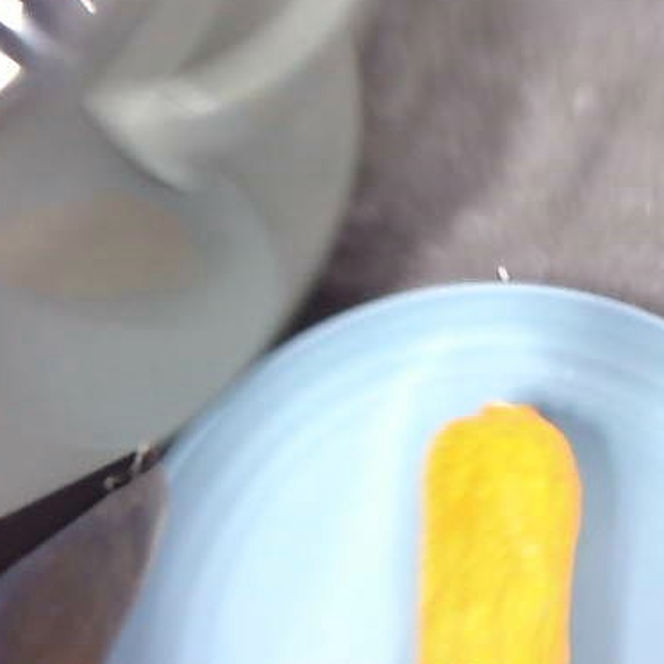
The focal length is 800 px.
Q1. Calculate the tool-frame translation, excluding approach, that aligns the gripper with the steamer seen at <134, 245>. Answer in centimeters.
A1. 6.8cm to the left, 2.3cm up

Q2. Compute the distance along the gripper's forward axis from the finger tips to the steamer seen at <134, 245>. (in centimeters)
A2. 5.4cm

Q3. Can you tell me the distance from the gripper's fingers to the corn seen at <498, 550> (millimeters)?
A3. 68mm

